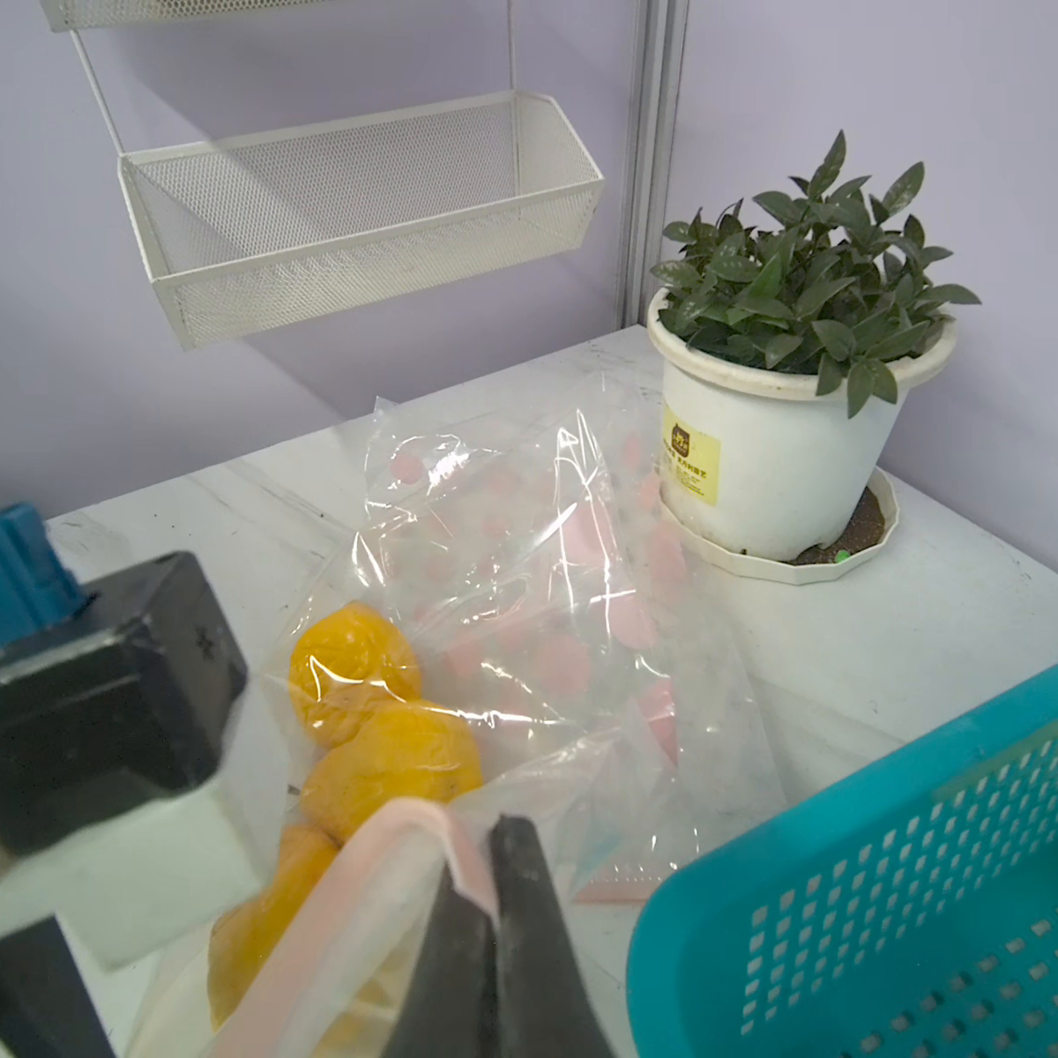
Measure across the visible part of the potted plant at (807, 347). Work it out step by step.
True span: about 13.3 cm
Edges: (665, 261), (901, 404)
Apparent span = sqrt((901 - 665)^2 + (404 - 261)^2) = 276 px
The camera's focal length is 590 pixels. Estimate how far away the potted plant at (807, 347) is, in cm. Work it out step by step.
Depth = focal length * true span / apparent span = 590 * 13.3 / 276 = 28.4 cm
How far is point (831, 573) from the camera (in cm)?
38.5
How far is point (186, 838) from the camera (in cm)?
8.1
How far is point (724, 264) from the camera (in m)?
0.309
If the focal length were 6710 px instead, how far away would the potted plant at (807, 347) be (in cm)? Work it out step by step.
Depth = focal length * true span / apparent span = 6710 * 13.3 / 276 = 323.3 cm
